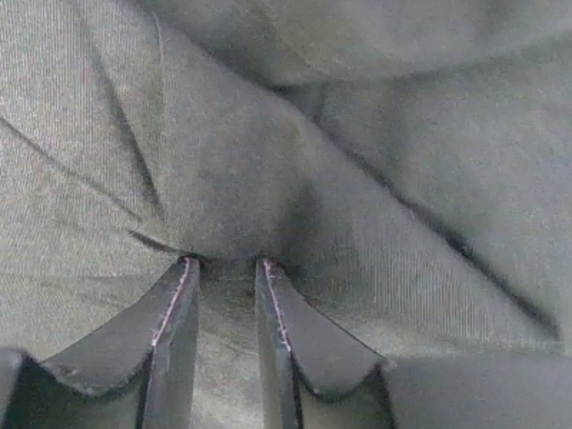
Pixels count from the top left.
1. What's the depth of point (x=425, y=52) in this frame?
13.8 cm.
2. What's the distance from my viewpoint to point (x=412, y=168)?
Somewhere near 14.7 cm.
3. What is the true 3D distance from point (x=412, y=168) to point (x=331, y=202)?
approx 2.3 cm
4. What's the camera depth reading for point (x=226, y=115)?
Around 13.9 cm.
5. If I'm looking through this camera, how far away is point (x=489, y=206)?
It's about 14.8 cm away.
